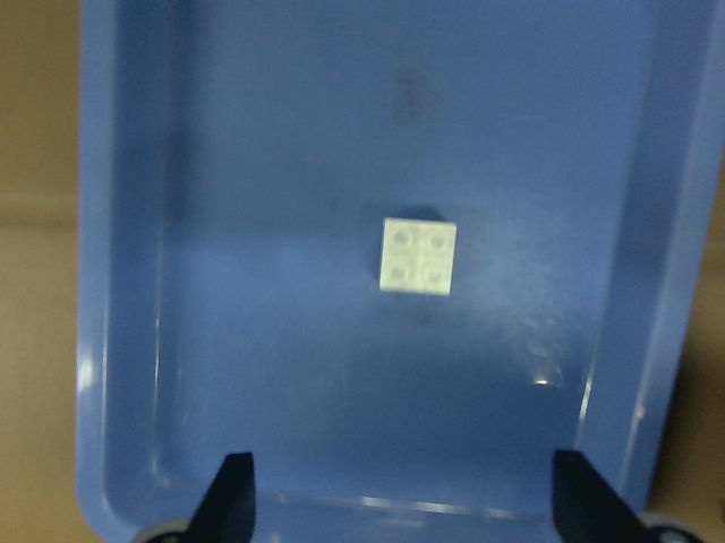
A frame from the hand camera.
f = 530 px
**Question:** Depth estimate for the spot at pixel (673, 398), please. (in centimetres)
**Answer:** 25.1 centimetres

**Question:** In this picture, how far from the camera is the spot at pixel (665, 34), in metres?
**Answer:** 0.217 metres

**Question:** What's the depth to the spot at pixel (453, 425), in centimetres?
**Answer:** 25.5 centimetres

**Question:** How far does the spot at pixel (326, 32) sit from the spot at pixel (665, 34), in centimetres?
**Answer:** 14.1 centimetres

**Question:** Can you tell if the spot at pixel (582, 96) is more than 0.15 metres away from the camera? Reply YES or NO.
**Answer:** YES

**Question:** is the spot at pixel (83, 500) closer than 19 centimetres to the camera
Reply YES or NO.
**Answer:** NO

